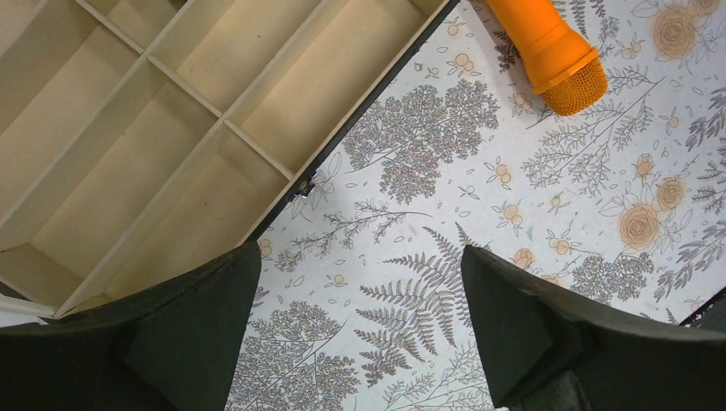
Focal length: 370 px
The depth at point [593, 339] is 6.5 centimeters.
The depth of point [37, 235] is 26.0 centimeters.
For point [562, 105] versus point [679, 27], the deeper object is point [679, 27].
Measured in 3D, the distance from point [161, 85] to point [37, 235] is 14.0 centimeters.
Point [679, 27] lies at a distance from point [593, 339] of about 39.0 centimeters.
